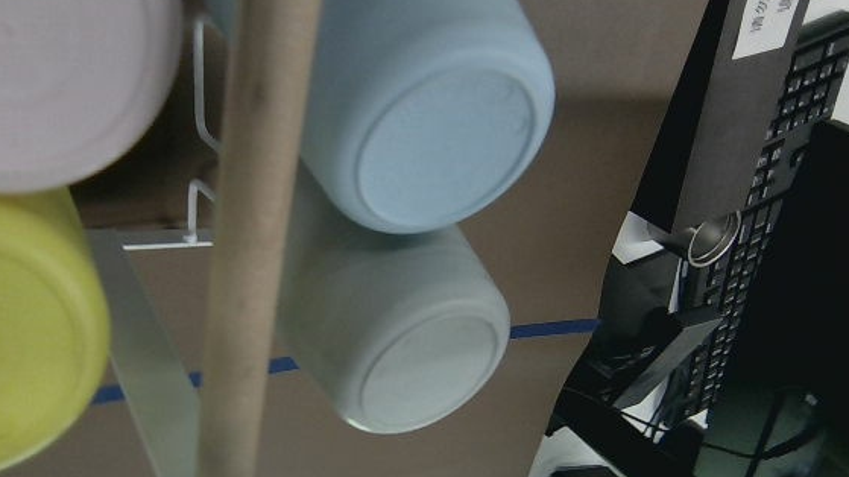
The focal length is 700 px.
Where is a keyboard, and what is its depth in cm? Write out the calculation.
Pixel: (719, 284)
Edge pixels: (662, 421), (827, 16)
Apparent span = √((827 − 662)² + (421 − 16)²) = 437 px
Real span ≈ 43.4 cm
Distance = focal length × real span / apparent span = 700 × 43.4 / 437 = 69.5 cm
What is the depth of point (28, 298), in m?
0.130
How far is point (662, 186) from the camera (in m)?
0.525
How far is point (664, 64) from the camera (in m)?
0.389
